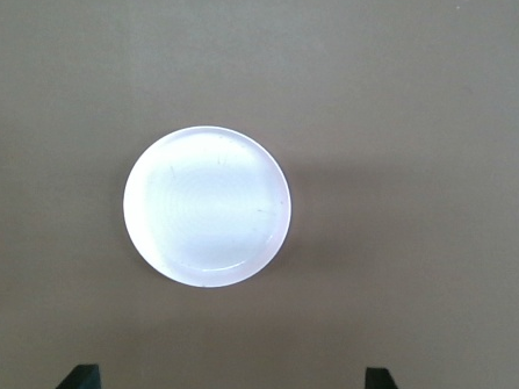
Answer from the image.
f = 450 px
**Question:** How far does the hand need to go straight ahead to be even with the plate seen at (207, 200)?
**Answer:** 35.7cm

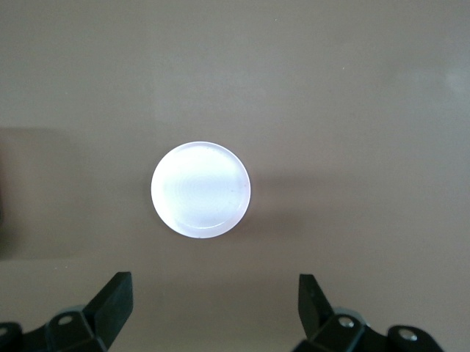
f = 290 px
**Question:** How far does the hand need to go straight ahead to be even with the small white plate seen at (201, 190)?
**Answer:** 38.5cm

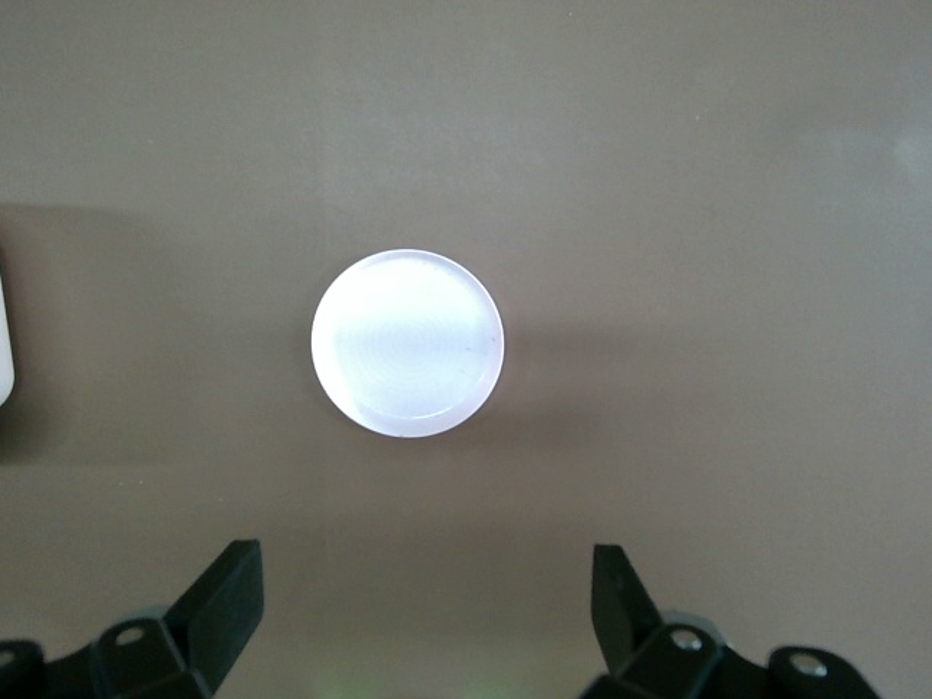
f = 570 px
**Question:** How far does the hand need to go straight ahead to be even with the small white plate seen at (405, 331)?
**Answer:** 39.9cm

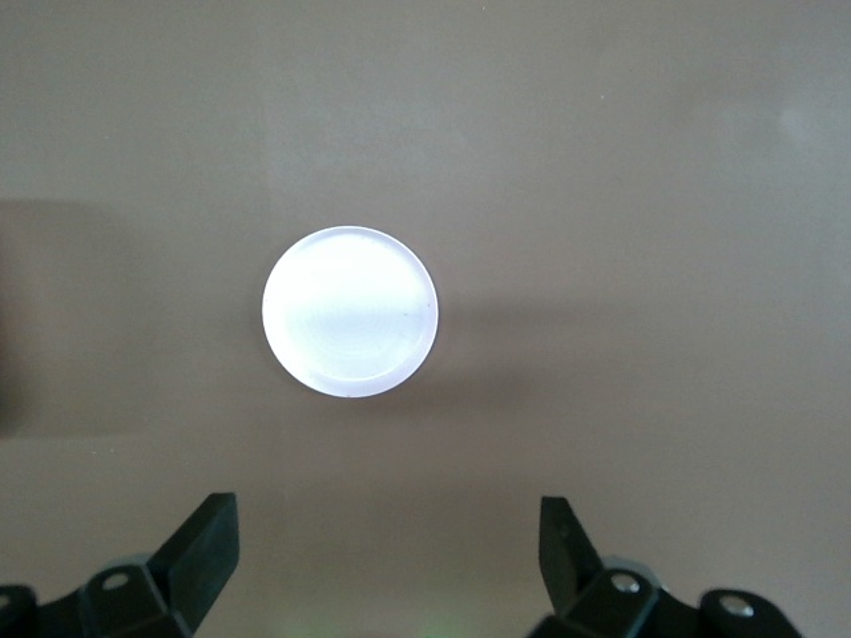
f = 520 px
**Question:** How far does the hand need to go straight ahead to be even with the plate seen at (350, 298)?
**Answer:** 40.2cm

